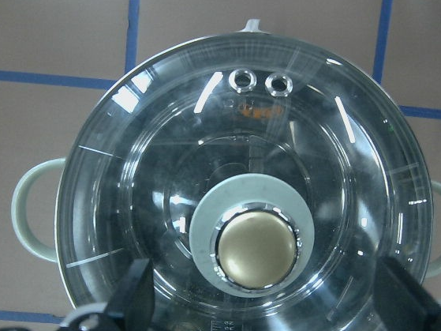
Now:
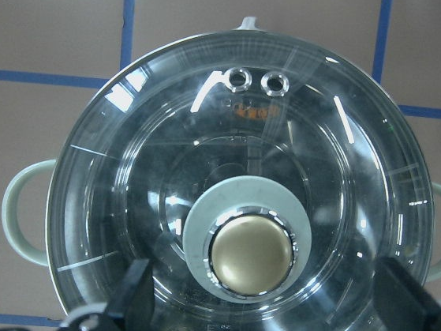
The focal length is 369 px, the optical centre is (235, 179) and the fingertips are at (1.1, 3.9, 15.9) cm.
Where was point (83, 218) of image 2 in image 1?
[91, 215]
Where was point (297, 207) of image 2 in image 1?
[301, 204]
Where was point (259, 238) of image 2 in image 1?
[264, 233]
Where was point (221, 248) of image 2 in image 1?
[228, 243]
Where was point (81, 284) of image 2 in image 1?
[89, 280]
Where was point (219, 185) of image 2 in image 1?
[225, 182]
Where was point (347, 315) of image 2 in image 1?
[348, 311]
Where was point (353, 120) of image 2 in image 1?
[355, 120]
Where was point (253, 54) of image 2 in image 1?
[256, 55]
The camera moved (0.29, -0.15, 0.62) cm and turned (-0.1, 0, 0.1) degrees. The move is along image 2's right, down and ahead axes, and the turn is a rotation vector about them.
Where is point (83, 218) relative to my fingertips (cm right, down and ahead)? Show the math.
Same point in image 1: (91, 215)
Lens distortion: small
Without the rotation = (91, 215) rotated by (0.1, 0, -0.1) degrees = (91, 215)
Disparity in x = 91 - 83 = 8 px, too small to triangulate
Depth: about 23.1 cm
Right of the camera = (x - centre x) * depth / focal length = (83 - 235) * 23.1 / 369 = -9.5 cm
Down from the camera = (y - centre y) * depth / focal length = (218 - 179) * 23.1 / 369 = 2.4 cm
From the fingertips = (right, down, depth) - fingertips = (-9.5, 2.4, 23.1) - (1.1, 3.9, 15.9) = (-10.6, -1.5, 7.2) cm
Is that point where the fingertips would close? no
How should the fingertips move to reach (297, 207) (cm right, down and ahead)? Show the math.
Same point in image 1: (301, 204)
Lens distortion: small
Without the rotation = (301, 204) rotated by (0.1, 0, -0.1) degrees = (301, 203)
Disparity in x = 301 - 297 = 4 px, too small to triangulate
Depth: about 18.8 cm
Right of the camera = (x - centre x) * depth / focal length = (297 - 235) * 18.8 / 369 = 3.2 cm
Down from the camera = (y - centre y) * depth / focal length = (207 - 179) * 18.8 / 369 = 1.4 cm
From the fingertips = (right, down, depth) - fingertips = (3.2, 1.4, 18.8) - (1.1, 3.9, 15.9) = (2.1, -2.5, 2.9) cm
Is that point where the fingertips would close? no
